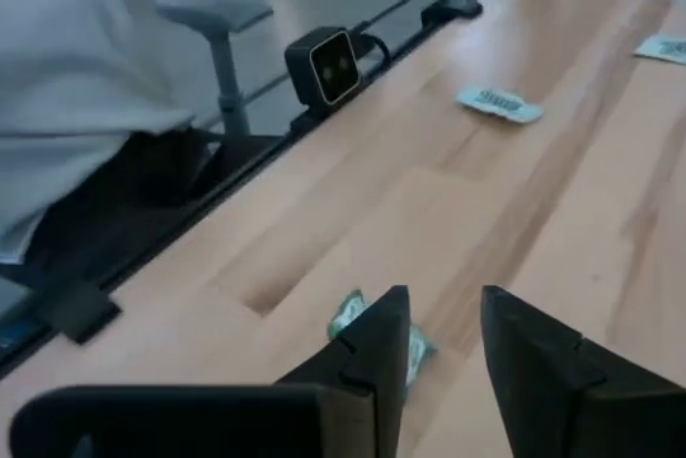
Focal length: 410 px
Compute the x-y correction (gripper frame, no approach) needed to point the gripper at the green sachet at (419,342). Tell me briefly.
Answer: Shift 0.4 centimetres to the left and 4.9 centimetres down.
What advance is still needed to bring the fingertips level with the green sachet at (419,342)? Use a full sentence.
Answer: Measured along the approach axis, the fingertips are short of the green sachet at (419,342) by 5.0 centimetres.
